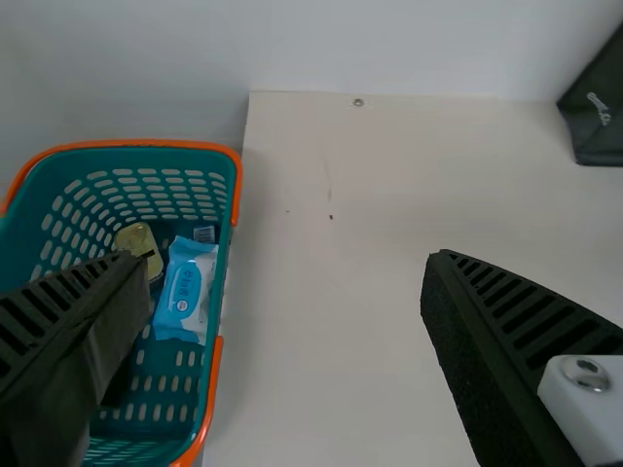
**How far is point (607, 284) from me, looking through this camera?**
approx. 46.5 centimeters

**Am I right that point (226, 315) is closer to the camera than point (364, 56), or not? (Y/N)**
Y

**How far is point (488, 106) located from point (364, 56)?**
approx. 21.6 centimeters

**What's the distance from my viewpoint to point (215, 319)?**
approx. 37.5 centimeters

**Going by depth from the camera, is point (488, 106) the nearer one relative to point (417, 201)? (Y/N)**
N

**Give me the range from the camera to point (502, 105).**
approx. 59.5 centimeters

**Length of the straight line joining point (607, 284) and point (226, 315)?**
approx. 46.7 centimeters

